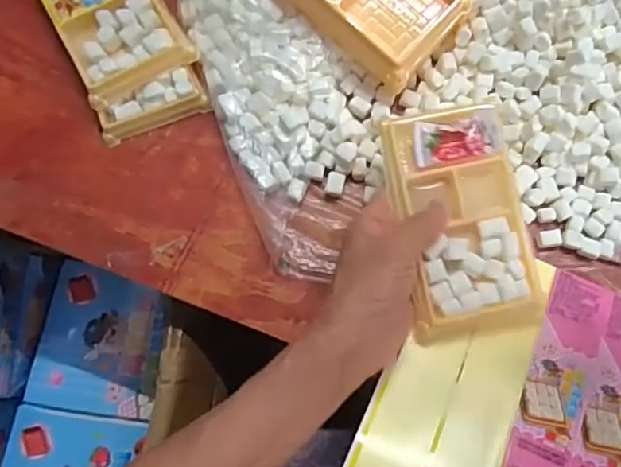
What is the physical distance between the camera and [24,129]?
0.44 metres

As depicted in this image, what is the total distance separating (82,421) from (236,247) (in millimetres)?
317

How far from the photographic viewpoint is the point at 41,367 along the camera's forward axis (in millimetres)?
640

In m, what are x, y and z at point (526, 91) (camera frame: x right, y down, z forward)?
(0.160, -0.104, 0.389)

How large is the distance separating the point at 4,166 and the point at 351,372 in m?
0.29

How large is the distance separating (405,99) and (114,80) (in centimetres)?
20.1

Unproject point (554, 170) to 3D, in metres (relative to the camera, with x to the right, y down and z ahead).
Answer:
(0.178, -0.045, 0.385)

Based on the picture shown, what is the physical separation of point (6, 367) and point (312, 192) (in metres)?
0.41

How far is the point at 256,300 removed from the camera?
398 mm

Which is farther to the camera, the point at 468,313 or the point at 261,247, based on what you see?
the point at 261,247

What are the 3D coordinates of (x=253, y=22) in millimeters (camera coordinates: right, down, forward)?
(-37, -151, 409)

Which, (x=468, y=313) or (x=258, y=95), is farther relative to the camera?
(x=258, y=95)

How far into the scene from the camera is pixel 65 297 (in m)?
0.66

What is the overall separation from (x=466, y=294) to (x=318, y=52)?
19.9 cm

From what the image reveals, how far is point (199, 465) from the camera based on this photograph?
1.020 ft

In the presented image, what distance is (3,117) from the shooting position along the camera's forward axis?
0.44m

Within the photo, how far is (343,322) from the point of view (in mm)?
301

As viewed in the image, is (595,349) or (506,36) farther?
(506,36)

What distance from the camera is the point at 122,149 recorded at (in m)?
0.43

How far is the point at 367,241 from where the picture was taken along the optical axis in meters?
0.32

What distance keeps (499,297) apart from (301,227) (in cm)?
14.3
